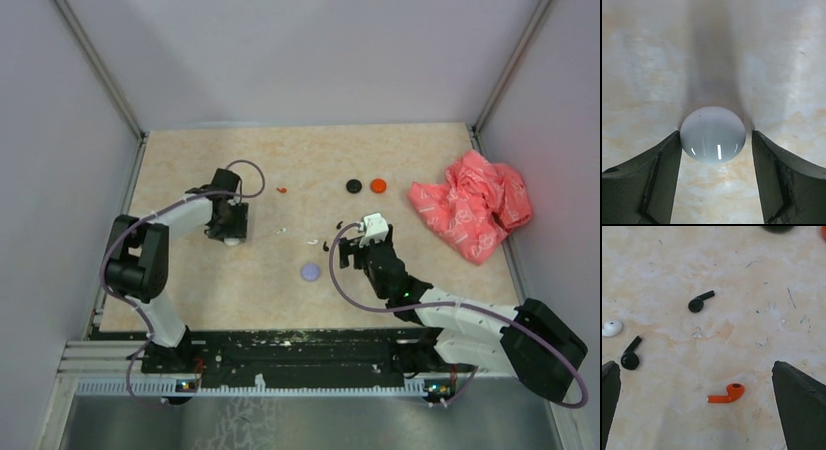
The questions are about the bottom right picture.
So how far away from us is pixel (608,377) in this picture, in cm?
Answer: 12.8 cm
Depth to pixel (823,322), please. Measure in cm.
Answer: 27.9 cm
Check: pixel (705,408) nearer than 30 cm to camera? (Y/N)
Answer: Y
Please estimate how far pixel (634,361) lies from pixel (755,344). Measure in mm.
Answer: 110 mm
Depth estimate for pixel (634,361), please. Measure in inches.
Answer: 9.8 in
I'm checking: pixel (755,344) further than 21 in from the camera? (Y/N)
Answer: N
